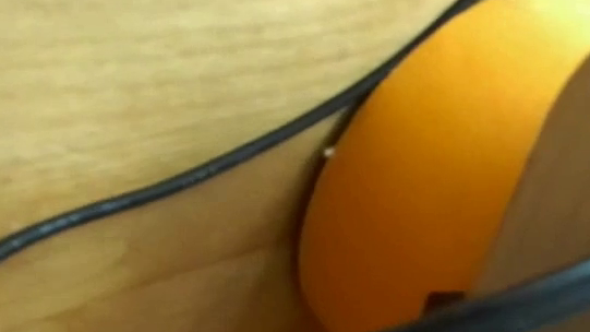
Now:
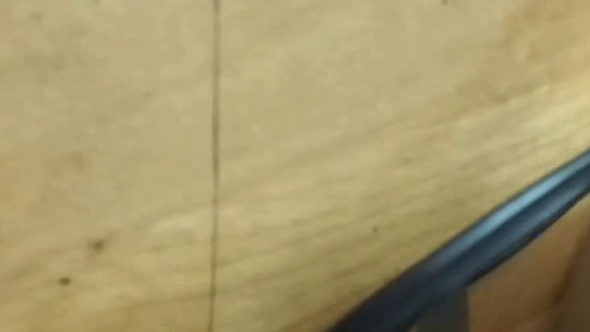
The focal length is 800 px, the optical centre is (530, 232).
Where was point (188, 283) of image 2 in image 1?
out of view
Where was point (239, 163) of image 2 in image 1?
out of view
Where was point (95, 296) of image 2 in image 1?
out of view
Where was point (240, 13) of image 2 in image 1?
out of view
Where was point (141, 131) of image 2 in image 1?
out of view
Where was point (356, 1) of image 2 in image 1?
out of view
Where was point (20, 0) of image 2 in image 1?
out of view
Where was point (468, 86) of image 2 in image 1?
out of view
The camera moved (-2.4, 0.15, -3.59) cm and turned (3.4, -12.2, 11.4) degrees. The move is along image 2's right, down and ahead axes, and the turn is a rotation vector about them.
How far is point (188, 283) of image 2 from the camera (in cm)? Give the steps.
Match in image 1: out of view, so can't triangulate
Estimated depth ≈ 14.4 cm
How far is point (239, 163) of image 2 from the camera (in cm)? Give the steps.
Match in image 1: out of view, so can't triangulate
Estimated depth ≈ 14.0 cm
